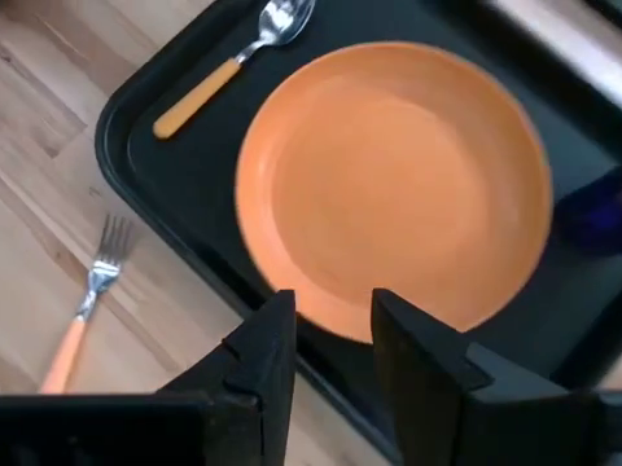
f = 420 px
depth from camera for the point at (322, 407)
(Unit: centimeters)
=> 34.2
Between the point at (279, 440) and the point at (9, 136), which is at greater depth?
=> point at (9, 136)
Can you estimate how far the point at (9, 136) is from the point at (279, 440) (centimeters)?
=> 42.6
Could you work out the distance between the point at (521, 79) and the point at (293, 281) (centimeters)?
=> 28.2
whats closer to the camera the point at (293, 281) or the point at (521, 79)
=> point at (293, 281)
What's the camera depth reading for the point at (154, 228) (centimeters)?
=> 34.5
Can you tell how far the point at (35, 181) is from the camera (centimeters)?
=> 37.0
